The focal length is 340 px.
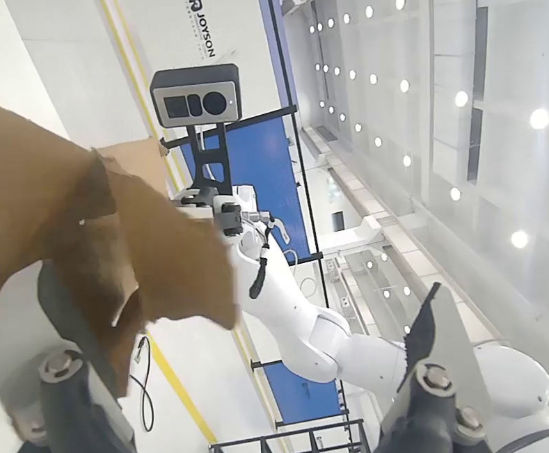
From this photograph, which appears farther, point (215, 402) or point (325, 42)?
point (325, 42)

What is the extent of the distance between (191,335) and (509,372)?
236.0 centimetres

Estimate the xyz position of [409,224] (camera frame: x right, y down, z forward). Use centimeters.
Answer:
(268.7, -3.4, 681.4)

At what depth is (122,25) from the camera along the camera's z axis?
2.613 m

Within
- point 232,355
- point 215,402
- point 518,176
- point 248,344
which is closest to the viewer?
point 215,402

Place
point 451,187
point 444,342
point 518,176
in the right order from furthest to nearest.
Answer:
point 451,187 > point 518,176 > point 444,342

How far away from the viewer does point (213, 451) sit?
2179 mm

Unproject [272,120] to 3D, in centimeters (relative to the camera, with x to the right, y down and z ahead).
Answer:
(-2.1, -90.6, 298.8)

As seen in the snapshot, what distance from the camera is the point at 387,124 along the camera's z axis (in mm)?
6987

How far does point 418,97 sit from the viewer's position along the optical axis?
6.096m

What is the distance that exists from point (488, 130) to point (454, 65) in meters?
1.135

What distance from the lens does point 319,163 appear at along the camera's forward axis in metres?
7.710

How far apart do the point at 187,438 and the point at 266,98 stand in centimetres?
262.0

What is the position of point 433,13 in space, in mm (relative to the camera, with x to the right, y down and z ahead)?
(2402, -3220, 5417)

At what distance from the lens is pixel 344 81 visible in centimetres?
784.6

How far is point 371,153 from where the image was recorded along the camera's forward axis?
768.3cm

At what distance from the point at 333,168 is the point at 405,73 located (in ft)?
7.453

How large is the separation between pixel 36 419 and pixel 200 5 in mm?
3064

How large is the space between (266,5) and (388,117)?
481.4 cm

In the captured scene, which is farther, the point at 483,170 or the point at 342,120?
the point at 342,120

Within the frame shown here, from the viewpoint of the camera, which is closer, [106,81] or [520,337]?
[106,81]

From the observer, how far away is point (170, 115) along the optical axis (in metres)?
0.260

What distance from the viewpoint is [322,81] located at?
26.050 ft
